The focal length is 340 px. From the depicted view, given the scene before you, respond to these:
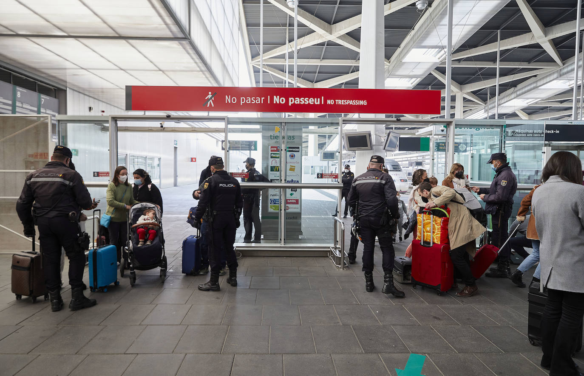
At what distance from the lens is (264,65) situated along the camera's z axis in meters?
22.8

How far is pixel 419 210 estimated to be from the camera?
16.5 ft

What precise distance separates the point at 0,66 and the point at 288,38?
1199 cm

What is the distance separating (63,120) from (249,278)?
16.6 ft

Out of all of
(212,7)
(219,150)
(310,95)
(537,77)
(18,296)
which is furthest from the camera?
(219,150)

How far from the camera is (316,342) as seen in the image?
11.0 ft

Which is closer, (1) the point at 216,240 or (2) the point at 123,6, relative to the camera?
(1) the point at 216,240

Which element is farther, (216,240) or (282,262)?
(282,262)

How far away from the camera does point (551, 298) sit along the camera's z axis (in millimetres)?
2818

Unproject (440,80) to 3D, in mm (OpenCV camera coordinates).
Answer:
(10524, -7625, 23906)

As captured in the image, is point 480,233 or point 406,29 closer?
point 480,233

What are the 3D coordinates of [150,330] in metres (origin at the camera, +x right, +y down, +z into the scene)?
(-1.51, 1.53, 3.59)

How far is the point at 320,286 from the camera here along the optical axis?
510 cm

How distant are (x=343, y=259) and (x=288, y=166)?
2265 millimetres

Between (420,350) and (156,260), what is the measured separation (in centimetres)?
381

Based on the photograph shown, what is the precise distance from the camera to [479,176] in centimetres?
775

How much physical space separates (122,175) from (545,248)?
5734 mm

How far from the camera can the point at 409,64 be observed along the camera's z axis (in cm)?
1606

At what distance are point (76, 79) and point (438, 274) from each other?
13.1 m

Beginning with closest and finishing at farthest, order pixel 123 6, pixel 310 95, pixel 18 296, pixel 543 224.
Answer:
pixel 543 224 < pixel 18 296 < pixel 310 95 < pixel 123 6

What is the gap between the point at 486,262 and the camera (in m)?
4.91

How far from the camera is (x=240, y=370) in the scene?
113 inches

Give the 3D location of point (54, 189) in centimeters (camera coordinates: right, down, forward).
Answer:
(-284, 2, 402)
